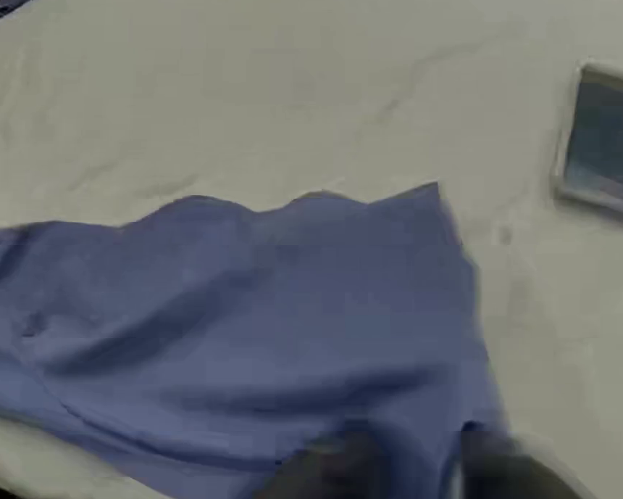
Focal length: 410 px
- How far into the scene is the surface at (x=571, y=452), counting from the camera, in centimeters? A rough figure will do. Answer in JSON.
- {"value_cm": 14}
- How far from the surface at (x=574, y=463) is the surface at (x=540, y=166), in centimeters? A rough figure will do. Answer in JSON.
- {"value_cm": 18}
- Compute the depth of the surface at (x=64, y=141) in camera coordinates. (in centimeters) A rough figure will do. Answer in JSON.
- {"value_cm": 36}
